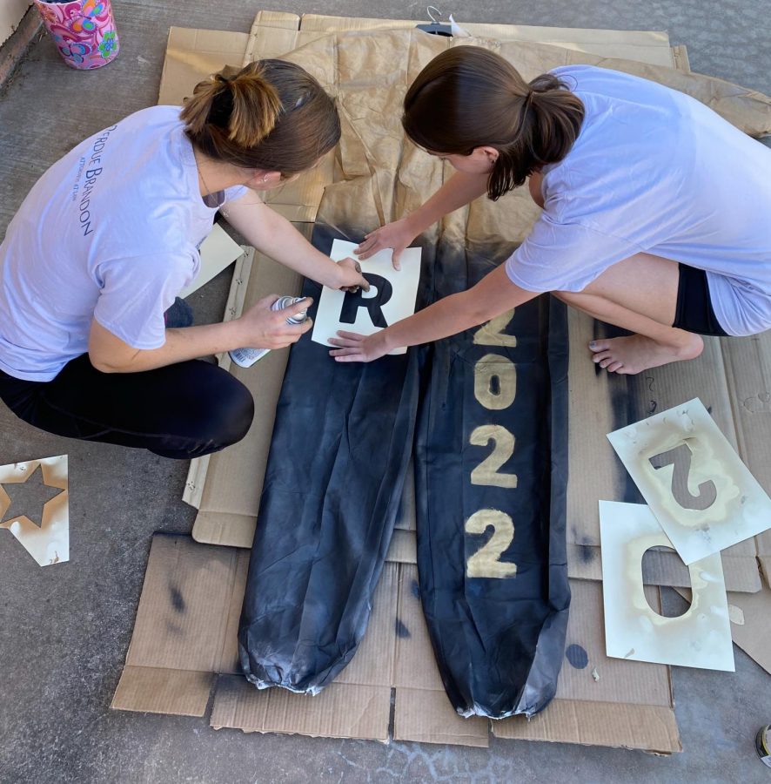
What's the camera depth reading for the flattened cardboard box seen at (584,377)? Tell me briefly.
Somewhere near 1.75 metres.

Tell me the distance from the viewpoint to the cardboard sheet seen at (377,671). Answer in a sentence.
I'd estimate 1.57 metres.

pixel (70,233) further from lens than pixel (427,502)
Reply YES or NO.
NO.

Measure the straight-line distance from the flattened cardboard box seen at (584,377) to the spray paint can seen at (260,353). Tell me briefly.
0.62 metres or so.

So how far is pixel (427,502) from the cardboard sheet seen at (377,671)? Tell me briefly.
roughly 0.31 metres

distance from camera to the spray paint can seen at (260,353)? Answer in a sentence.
I'd say 1.70 metres.

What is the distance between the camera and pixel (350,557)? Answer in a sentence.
Pixel (350,557) sits about 1.59 metres away.

